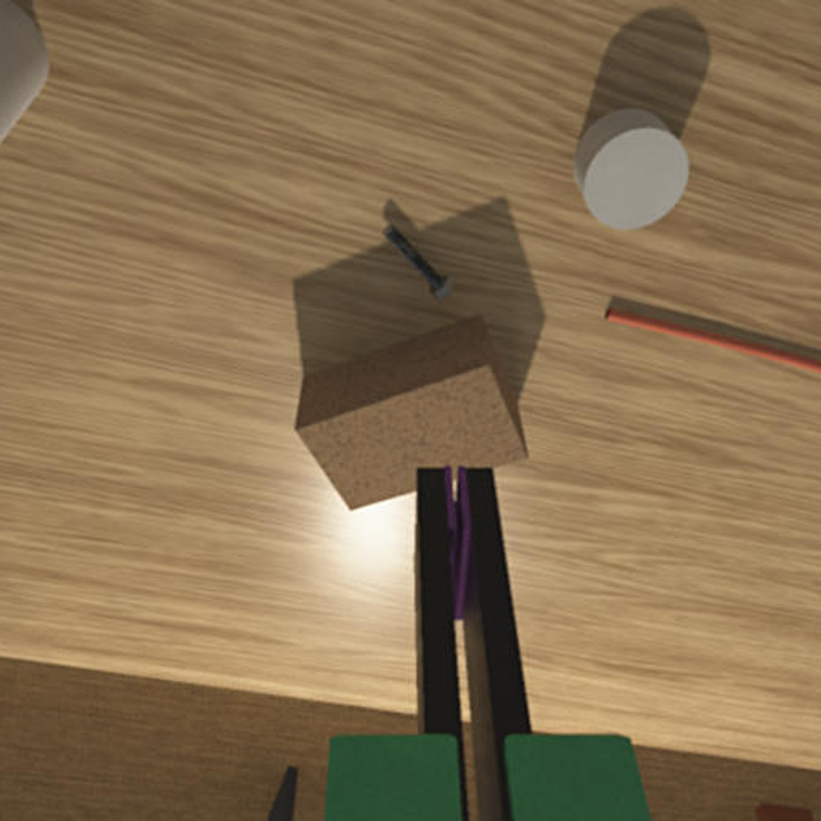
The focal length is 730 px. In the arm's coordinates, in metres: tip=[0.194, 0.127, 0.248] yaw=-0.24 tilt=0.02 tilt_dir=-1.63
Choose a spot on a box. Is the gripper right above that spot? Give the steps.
Box: pixel (410, 413)
Spot straight below the gripper: (416, 73)
Error right in the image ≈ 0.000 m
Error up in the image ≈ -0.168 m
Image right, in the arm's axes = (cos(yaw), sin(yaw)) = (cos(-0.24), sin(-0.24)) = (0.971, -0.238)
Image up, in the arm's axes = (-sin(yaw), cos(yaw)) = (0.238, 0.971)
Move = error right * image right + error up * image up = 0.000 * (0.971, -0.238) + (-0.168) * (0.238, 0.971) = (-0.040, -0.163) m
Target = tip + move = (0.194, 0.127) + (-0.040, -0.163) = (0.154, -0.036) m
Distance to move = sqrt((-0.040)^2 + (-0.163)^2) = 0.168 m
Lined up (within 0.02 m)? 0.168 >= 0.02, so no
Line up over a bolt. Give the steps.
Bolt: pixel (420, 264)
Spot straight below the gripper: (416, 73)
Error right in the image ≈ 0.004 m
Error up in the image ≈ -0.096 m
Image right, in the arm's axes = (cos(yaw), sin(yaw)) = (cos(-0.24), sin(-0.24)) = (0.971, -0.238)
Image up, in the arm's axes = (-sin(yaw), cos(yaw)) = (0.238, 0.971)
Move = error right * image right + error up * image up = 0.004 * (0.971, -0.238) + (-0.096) * (0.238, 0.971) = (-0.019, -0.094) m
Target = tip + move = (0.194, 0.127) + (-0.019, -0.094) = (0.175, 0.033) m
Distance to move = sqrt((-0.019)^2 + (-0.094)^2) = 0.096 m
Lined up before the move (within 0.02 m)? 0.096 >= 0.02, so no
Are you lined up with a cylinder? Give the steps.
Cylinder: pixel (630, 169)
Spot straight below the gripper: (416, 73)
Error right in the image ≈ 0.103 m
Error up in the image ≈ -0.034 m
Image right, in the arm's axes = (cos(yaw), sin(yaw)) = (cos(-0.24), sin(-0.24)) = (0.971, -0.238)
Image up, in the arm's axes = (-sin(yaw), cos(yaw)) = (0.238, 0.971)
Move = error right * image right + error up * image up = 0.103 * (0.971, -0.238) + (-0.034) * (0.238, 0.971) = (0.092, -0.058) m
Target = tip + move = (0.194, 0.127) + (0.092, -0.058) = (0.286, 0.069) m
Distance to move = sqrt(0.092^2 + (-0.058)^2) = 0.109 m
Lined up (within 0.02 m)? 0.109 >= 0.02, so no
